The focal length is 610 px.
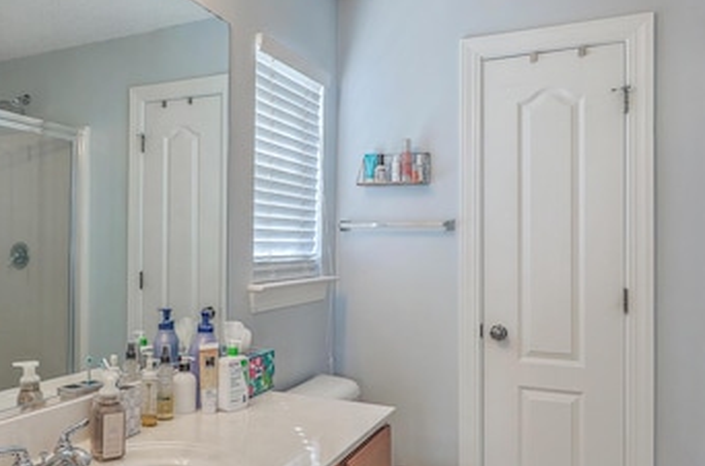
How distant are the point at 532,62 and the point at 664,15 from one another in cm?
45

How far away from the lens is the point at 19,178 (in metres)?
1.29

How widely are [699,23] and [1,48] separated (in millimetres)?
2267

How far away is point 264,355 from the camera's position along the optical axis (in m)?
1.87

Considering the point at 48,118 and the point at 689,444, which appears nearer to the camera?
the point at 48,118

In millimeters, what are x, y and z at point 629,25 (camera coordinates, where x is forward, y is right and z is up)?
(2383, 989, 751)

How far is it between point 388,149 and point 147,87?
127 centimetres

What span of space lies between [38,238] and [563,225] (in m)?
1.89

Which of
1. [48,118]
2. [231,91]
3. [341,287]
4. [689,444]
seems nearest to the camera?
[48,118]

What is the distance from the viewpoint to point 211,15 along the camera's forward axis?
5.92 feet

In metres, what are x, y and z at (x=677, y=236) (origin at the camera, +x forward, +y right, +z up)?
(2.33, 1.13, -0.01)

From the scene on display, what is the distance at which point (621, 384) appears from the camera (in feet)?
7.75

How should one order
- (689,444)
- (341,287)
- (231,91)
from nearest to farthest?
(231,91) < (689,444) < (341,287)

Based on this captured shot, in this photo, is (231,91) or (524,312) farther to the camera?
(524,312)

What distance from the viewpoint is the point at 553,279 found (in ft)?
8.04

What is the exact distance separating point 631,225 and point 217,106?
61.0 inches

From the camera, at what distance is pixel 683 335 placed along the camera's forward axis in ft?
7.59

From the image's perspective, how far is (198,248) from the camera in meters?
1.77

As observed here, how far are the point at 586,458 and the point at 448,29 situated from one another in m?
1.76

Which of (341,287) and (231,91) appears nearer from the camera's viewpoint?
(231,91)

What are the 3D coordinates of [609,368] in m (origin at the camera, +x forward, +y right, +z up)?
(2.38, 0.93, -0.50)

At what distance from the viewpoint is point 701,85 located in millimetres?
2316

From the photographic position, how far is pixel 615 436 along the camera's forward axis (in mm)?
2369
